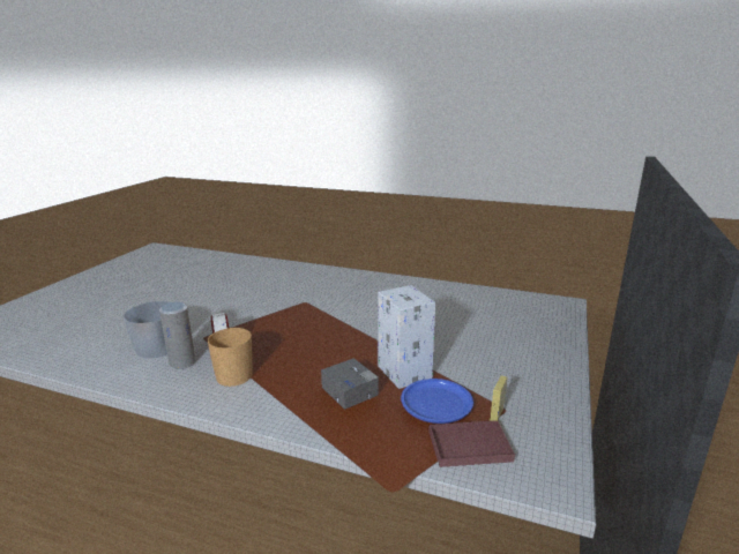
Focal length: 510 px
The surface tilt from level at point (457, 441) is 0 degrees.
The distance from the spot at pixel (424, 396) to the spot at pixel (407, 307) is 17.5 centimetres.
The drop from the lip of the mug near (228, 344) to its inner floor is 8.5 centimetres.
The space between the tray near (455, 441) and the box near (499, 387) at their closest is 1.3 centimetres.
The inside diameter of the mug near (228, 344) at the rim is 8.0 centimetres.
